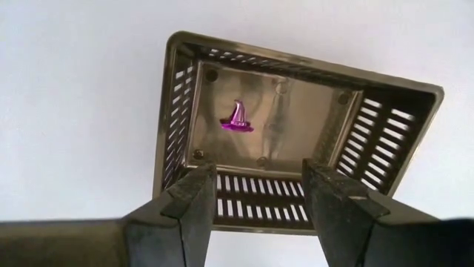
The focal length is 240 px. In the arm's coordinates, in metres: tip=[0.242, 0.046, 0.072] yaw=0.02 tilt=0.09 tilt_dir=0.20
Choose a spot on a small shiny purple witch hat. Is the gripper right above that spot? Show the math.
Small shiny purple witch hat: at (235, 123)
Where the gripper would land: (243, 128)
Error right in the picture ≈ -0.005 m
Error up in the picture ≈ 0.003 m
Picture right, in the arm's axes = (cos(yaw), sin(yaw)) = (cos(0.02), sin(0.02)) = (1.000, 0.020)
Picture up, in the arm's axes = (-sin(yaw), cos(yaw)) = (-0.020, 1.000)
Move = error right × picture right + error up × picture up = -0.005 × (1.000, 0.020) + 0.003 × (-0.020, 1.000) = (-0.005, 0.003) m
Goal = tip + move = (0.242, 0.046) + (-0.005, 0.003) = (0.237, 0.049) m
Length of the move = √((-0.005)² + 0.003²) = 0.006 m
Lined up (within 0.02 m)? 0.006 < 0.02, so yes
